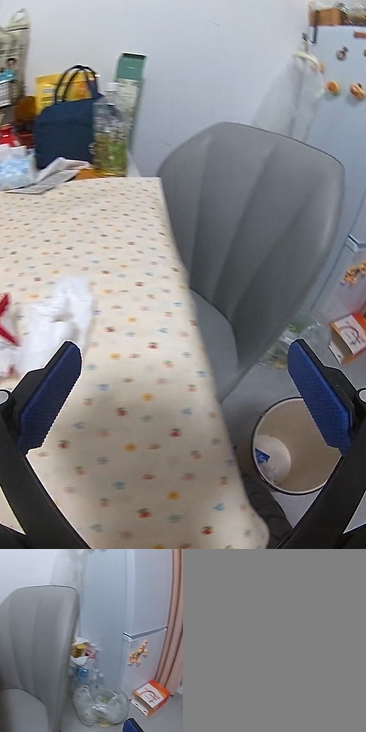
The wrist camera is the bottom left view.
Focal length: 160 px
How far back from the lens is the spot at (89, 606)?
1148 mm

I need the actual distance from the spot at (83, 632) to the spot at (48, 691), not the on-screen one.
832 mm

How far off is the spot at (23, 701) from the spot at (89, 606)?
784 mm

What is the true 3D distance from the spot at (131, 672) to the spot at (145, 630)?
296 mm

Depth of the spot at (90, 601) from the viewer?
1115 mm

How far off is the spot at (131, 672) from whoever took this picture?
1065 mm

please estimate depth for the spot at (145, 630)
987 mm

